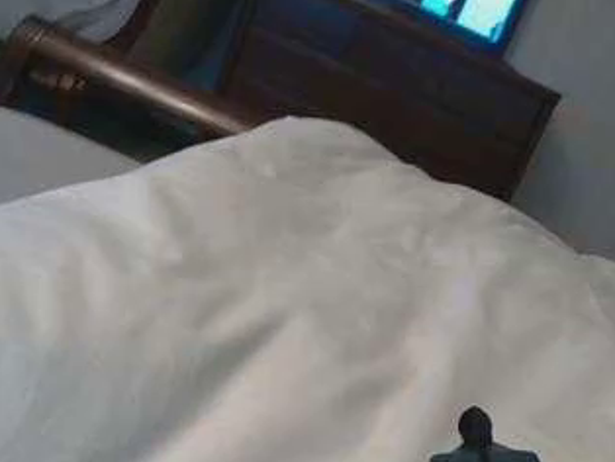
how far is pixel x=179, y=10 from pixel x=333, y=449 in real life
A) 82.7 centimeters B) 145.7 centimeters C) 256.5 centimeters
C)
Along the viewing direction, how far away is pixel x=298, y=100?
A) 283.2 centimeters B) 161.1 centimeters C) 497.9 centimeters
A)
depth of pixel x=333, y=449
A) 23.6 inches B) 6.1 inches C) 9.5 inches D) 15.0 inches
D)
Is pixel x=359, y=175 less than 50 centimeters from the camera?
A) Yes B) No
B)
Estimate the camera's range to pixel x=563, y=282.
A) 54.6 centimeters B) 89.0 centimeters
B)
